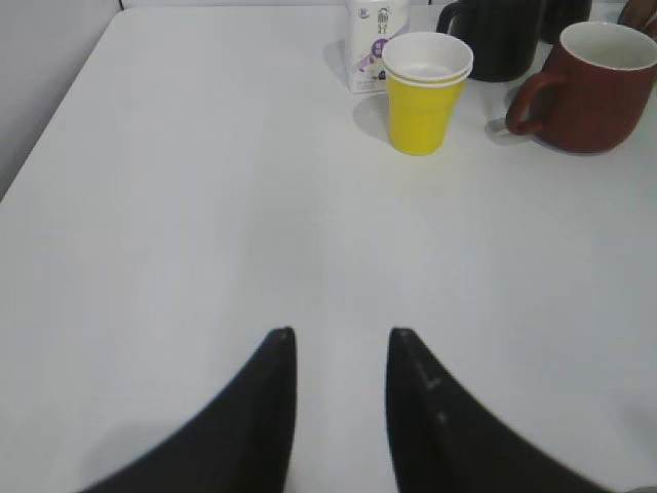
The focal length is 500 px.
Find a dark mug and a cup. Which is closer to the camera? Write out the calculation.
Dark mug: at (500, 30), depth ~ 48.4 cm
Cup: at (587, 98), depth ~ 40.5 cm
Depths: 40.5 < 48.4
Closer: cup
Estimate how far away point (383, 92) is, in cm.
51.0
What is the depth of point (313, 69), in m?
0.542
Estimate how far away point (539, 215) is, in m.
0.393
